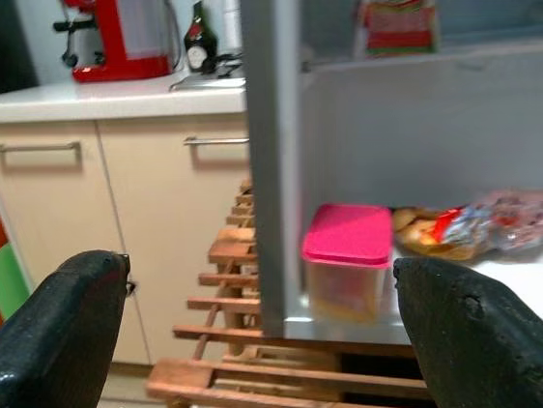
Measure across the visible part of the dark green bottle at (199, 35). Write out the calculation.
Real size ~ 9.0 cm
Endpoints: (183, 39), (214, 33)
Size in pixels = sqrt((214 - 183)**2 + (39 - 33)**2) = 32 px
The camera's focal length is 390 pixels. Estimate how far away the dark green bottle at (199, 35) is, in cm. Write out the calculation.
Depth = focal length * real size / size in pixels = 390 * 9.0 / 32 = 109.7 cm
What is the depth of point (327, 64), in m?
0.352
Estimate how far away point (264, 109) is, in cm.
27.5
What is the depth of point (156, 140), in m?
0.797
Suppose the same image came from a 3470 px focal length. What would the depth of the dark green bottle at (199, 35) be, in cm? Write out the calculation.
Depth = focal length * real size / size in pixels = 3470 * 9.0 / 32 = 975.9 cm
